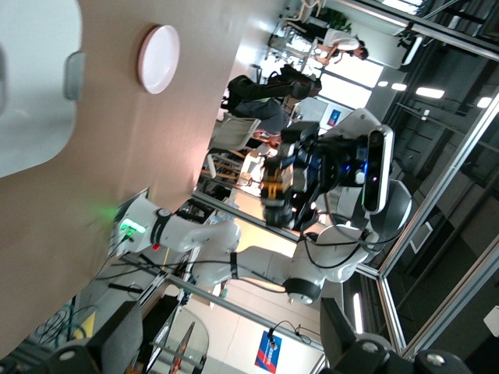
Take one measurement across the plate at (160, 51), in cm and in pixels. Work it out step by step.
Physical size: about 17.8 cm
Edge pixels: (151, 92), (165, 25)
Size in pixels = sqrt((165 - 151)^2 + (92 - 25)^2) = 68 px
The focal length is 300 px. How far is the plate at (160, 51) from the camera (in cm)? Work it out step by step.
Depth = focal length * physical size / size in pixels = 300 * 17.8 / 68 = 78.5 cm
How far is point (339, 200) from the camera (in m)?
0.539
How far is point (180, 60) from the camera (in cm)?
96.2
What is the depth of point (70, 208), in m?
0.736
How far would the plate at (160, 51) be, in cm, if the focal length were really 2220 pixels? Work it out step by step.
Depth = focal length * physical size / size in pixels = 2220 * 17.8 / 68 = 581.1 cm
